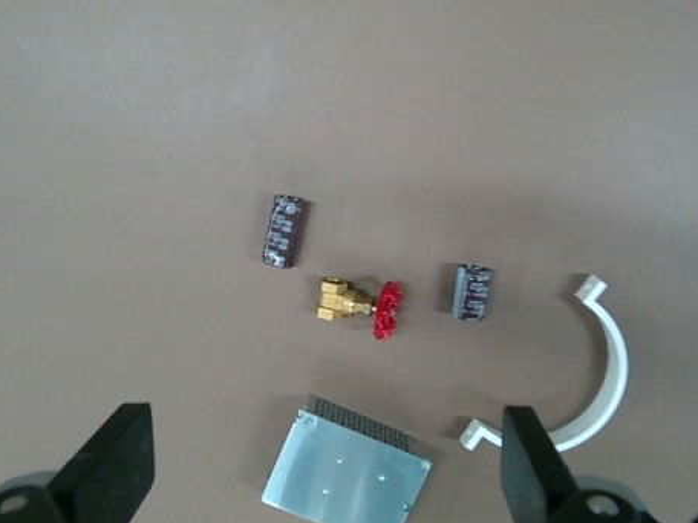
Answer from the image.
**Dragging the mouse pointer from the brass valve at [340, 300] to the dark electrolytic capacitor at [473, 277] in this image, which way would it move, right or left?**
right

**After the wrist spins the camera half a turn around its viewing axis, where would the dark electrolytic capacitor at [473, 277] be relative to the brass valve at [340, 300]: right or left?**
left

